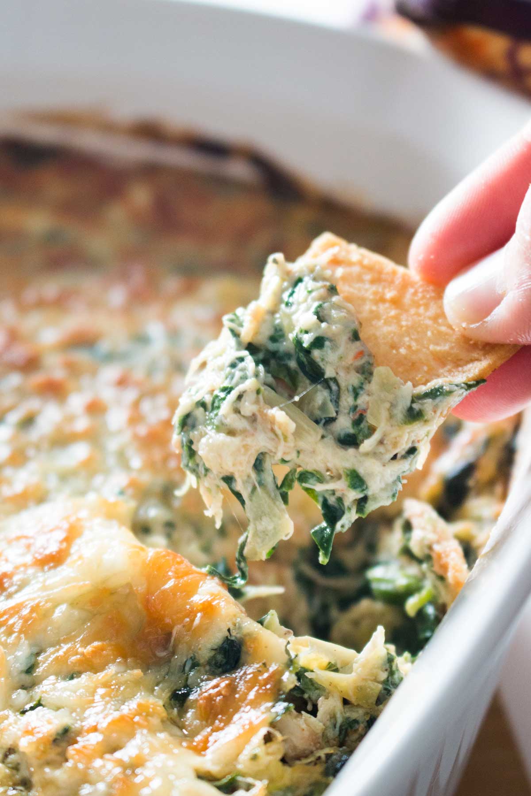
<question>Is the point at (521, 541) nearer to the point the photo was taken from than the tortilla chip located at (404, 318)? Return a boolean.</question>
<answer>true</answer>
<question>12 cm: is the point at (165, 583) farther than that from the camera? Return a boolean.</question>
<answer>true</answer>
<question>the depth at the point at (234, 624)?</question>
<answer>About 22.1 cm from the camera.</answer>
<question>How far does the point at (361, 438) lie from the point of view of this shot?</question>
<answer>Roughly 22.3 cm.</answer>
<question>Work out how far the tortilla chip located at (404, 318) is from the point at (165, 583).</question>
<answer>It's about 6.5 cm.</answer>
